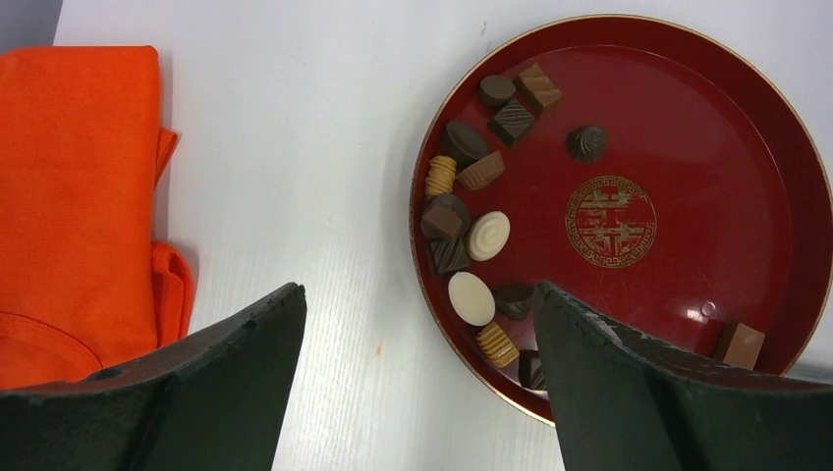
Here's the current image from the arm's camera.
Which way does the round red plate @ (709,164) travel if it's shoved outward, away from the photo's middle, right or left?
right

If the robot grabbed at the view's centre and missed the round red plate @ (709,164), which way should the next attempt move, right or left?
right

